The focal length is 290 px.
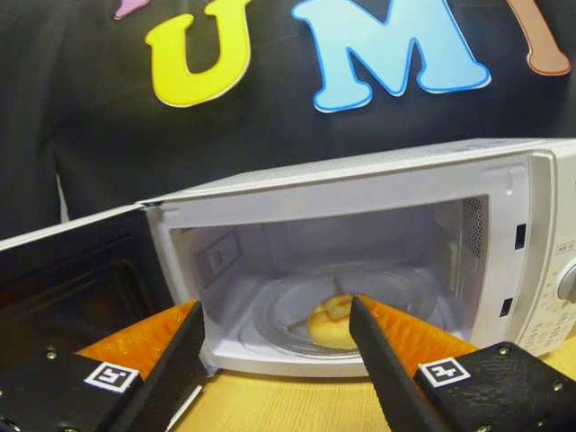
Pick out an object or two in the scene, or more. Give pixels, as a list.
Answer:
- glass turntable (287,306)
- white microwave (538,240)
- wooden table (279,419)

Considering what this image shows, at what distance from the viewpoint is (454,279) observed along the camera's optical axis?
0.873 ft

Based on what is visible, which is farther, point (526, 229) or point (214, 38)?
point (214, 38)

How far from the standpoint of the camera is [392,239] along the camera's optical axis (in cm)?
41.8

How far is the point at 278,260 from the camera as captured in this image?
46.0 centimetres

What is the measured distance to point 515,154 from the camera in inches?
5.59

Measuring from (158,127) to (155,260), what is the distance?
1.645ft

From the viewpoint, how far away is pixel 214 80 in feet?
1.774

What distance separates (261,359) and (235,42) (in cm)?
63.5

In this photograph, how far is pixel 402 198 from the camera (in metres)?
0.165

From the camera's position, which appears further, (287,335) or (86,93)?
(86,93)

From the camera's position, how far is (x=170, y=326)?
0.389 feet

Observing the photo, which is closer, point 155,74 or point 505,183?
point 505,183

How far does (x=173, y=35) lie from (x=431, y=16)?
0.584 metres

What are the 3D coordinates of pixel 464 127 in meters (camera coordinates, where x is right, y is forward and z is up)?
(0.311, 0.428, 0.167)

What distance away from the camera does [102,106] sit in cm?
62.7

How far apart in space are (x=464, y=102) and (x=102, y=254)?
0.562m

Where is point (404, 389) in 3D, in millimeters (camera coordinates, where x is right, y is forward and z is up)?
(36, 71, -63)
